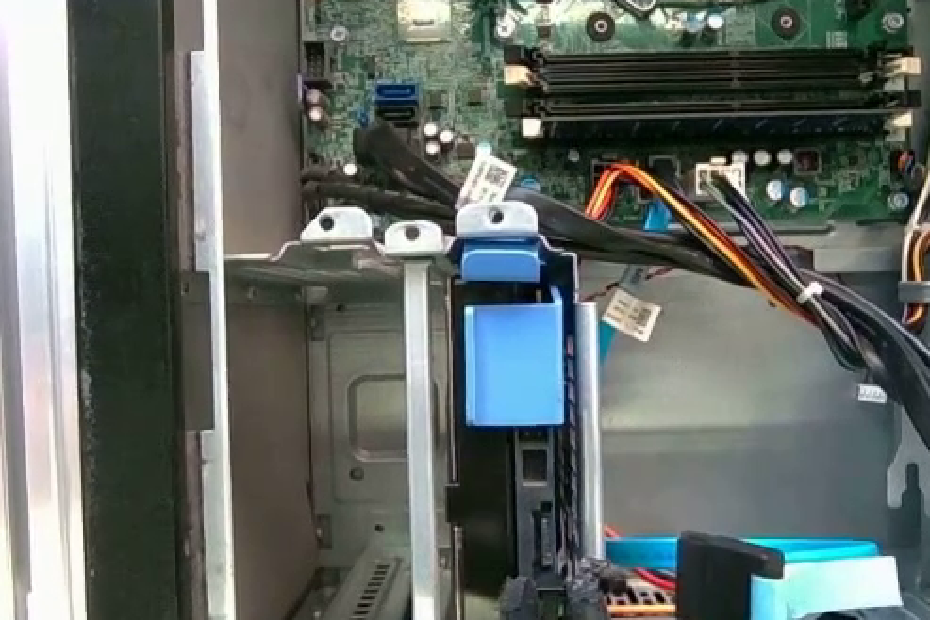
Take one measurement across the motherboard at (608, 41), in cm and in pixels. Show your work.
Actual size ≈ 24.5 cm
Opposite edges: (304, 41), (910, 41)
Size in the image = 910 - 304 = 606 px
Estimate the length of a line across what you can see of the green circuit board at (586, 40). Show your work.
Actual size ≈ 24.3 cm
Opposite edges: (306, 40), (908, 40)
Size in the image = 908 - 306 = 602 px
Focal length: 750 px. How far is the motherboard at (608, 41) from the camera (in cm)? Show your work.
Distance = focal length * actual size / size in the image = 750 * 24.5 / 606 = 30.3 cm
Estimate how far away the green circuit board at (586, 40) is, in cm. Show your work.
Distance = focal length * actual size / size in the image = 750 * 24.3 / 602 = 30.3 cm
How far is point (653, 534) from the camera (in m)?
0.319
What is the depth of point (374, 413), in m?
0.314
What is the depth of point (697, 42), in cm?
30.0
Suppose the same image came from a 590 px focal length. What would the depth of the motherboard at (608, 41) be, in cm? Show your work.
Distance = focal length * actual size / size in the image = 590 * 24.5 / 606 = 23.9 cm
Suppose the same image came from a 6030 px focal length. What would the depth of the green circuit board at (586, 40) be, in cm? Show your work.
Distance = focal length * actual size / size in the image = 6030 * 24.3 / 602 = 243.4 cm
